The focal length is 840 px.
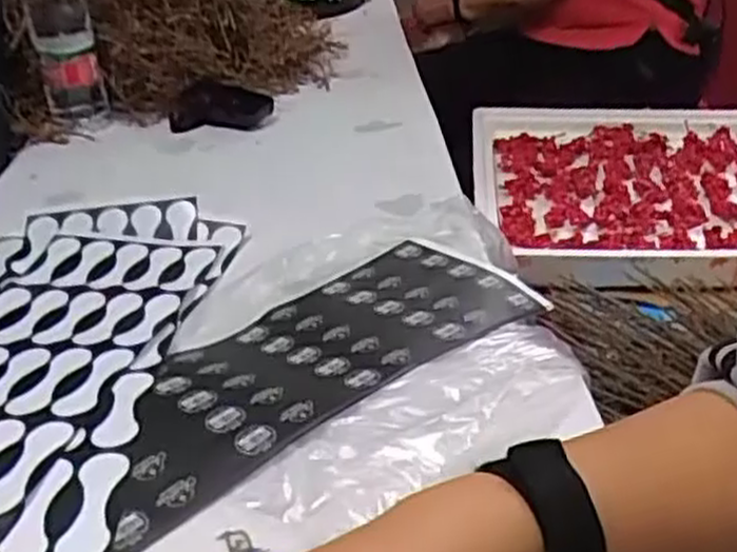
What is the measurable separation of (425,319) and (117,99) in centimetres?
59.2

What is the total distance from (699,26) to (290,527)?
4.297 feet

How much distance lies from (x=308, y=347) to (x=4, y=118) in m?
0.589

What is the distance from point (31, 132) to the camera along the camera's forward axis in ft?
3.196

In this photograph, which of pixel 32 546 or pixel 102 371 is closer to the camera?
pixel 32 546

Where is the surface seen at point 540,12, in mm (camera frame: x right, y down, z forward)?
(303, -466, 1446)

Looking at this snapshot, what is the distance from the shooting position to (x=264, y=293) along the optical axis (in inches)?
25.07

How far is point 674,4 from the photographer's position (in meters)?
1.444

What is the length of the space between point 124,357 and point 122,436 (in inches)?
3.37

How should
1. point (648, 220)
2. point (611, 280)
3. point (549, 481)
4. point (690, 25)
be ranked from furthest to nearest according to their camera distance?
point (690, 25) → point (648, 220) → point (611, 280) → point (549, 481)

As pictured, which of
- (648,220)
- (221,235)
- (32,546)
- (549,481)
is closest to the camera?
(549,481)

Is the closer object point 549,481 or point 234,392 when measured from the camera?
point 549,481

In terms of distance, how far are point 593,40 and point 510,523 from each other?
4.202 ft

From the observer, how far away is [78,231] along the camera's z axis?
2.397 ft

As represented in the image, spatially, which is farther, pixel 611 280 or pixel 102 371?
pixel 611 280

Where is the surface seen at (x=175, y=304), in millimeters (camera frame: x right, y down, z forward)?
(-141, 21, 637)

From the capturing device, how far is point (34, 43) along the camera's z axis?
0.975 meters

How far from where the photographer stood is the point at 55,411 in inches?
20.43

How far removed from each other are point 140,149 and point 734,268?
0.691 metres

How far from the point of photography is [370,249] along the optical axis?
2.286 ft

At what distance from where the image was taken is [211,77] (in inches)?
40.58

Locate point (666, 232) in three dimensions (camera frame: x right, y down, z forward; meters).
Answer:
(0.374, -0.054, 1.027)

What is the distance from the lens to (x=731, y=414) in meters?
0.343
